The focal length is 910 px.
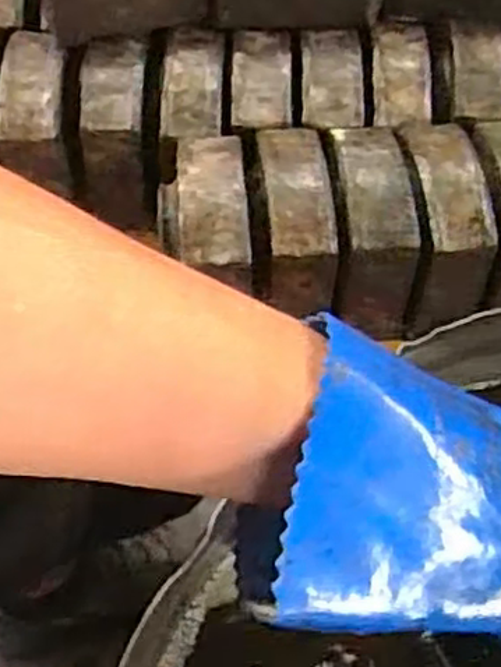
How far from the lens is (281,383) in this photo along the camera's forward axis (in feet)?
0.91

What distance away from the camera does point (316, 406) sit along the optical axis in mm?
276

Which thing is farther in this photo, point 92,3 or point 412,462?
point 92,3

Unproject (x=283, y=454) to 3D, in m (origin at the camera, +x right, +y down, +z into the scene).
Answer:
(0.011, 0.037, 0.282)

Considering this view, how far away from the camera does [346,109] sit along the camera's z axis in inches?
36.43

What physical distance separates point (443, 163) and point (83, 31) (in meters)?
0.41

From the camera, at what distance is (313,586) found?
0.834 ft

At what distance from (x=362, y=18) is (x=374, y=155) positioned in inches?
7.15

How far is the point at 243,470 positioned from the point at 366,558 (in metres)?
0.05

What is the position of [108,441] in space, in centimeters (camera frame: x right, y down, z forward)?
(-4.3, 3.3, 27.9)

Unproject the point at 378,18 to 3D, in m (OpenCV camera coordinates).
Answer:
(0.144, -0.352, 0.998)

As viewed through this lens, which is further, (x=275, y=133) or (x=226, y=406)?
(x=275, y=133)

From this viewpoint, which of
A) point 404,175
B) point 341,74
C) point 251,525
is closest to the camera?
point 251,525

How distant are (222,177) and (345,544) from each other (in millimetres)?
626

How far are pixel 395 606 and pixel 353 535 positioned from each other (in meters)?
0.03

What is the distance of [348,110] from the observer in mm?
925

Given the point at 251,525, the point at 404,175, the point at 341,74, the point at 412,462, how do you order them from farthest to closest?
the point at 341,74
the point at 404,175
the point at 251,525
the point at 412,462

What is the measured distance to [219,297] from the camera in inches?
11.48

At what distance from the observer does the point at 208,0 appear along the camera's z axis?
96.0 cm

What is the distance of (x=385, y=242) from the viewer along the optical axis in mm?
832

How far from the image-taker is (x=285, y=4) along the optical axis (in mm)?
966

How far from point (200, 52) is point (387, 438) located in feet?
2.54

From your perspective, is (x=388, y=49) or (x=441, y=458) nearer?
(x=441, y=458)
